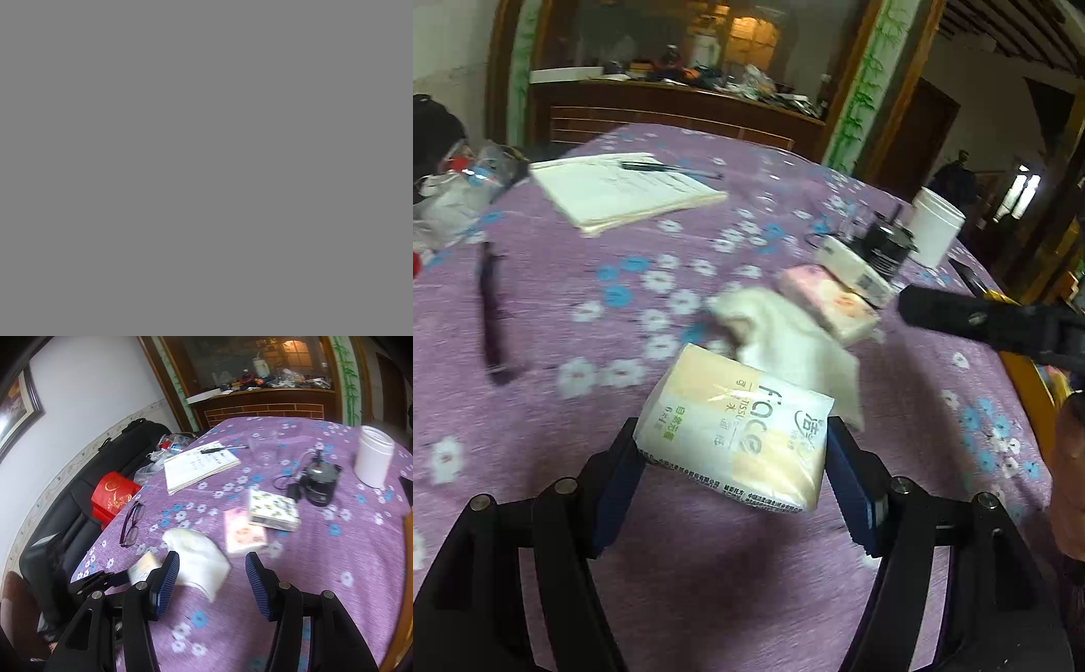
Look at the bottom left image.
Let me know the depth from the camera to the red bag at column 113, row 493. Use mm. 705 mm, roughly.
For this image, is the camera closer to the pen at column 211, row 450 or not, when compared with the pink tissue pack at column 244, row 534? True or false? false
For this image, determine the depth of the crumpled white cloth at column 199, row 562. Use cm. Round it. I'd say 20 cm.
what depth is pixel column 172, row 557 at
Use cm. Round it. Pixel column 172, row 557 sits about 11 cm away.
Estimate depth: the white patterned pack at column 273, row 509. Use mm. 193 mm or so.
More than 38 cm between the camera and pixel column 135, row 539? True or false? false
